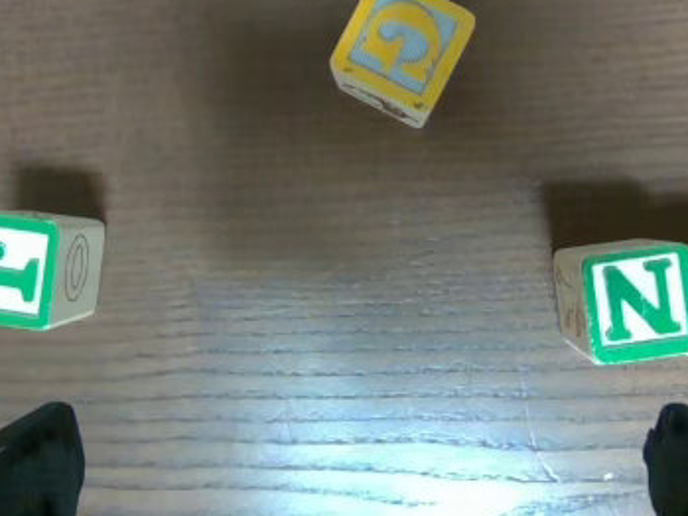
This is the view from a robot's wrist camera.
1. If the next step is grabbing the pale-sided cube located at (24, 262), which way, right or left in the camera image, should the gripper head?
left
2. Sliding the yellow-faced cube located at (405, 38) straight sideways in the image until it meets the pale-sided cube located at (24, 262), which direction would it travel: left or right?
left
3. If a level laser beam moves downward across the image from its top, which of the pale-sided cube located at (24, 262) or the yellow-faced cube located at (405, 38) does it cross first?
the yellow-faced cube
